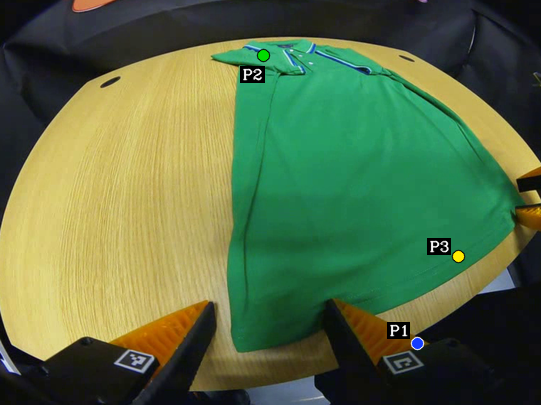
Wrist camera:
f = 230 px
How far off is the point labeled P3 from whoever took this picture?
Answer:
145 millimetres
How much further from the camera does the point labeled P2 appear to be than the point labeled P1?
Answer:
281 millimetres
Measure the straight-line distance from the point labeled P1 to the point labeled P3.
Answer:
123 millimetres
